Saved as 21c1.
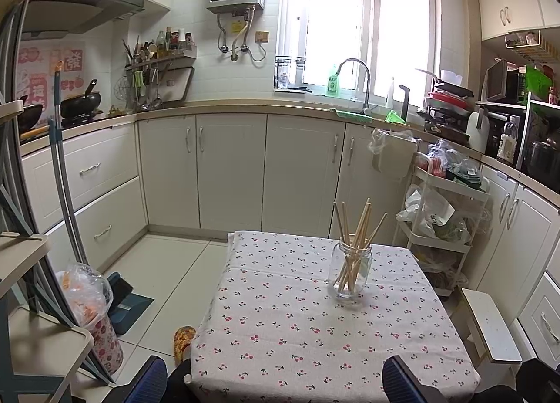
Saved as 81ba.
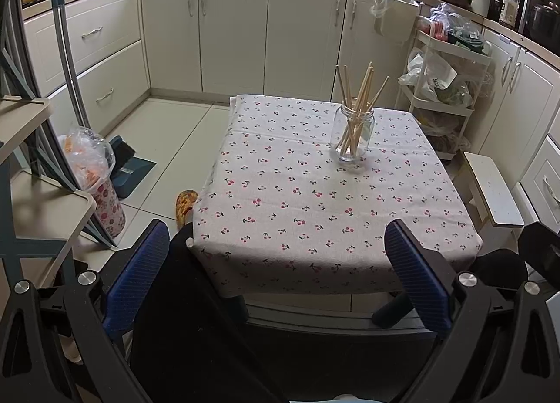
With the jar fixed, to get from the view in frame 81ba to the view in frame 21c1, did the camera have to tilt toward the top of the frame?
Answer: yes
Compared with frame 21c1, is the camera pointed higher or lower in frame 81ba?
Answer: lower
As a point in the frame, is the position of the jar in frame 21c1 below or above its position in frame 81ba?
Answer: below
